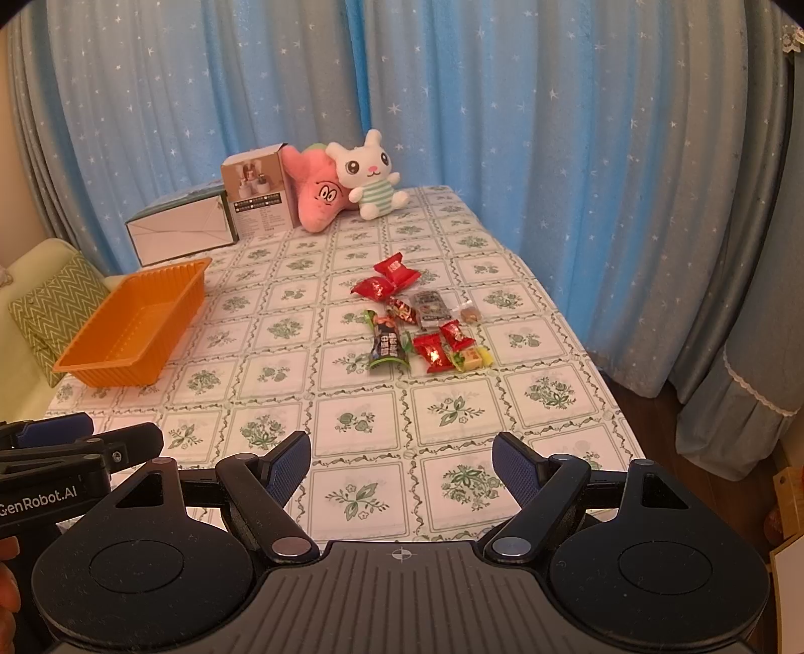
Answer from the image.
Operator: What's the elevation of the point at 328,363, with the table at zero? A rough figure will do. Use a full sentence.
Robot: Measured up from the table, the point at 328,363 is at 0 inches.
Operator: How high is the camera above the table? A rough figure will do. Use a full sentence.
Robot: The lens's height over the table is 12 inches.
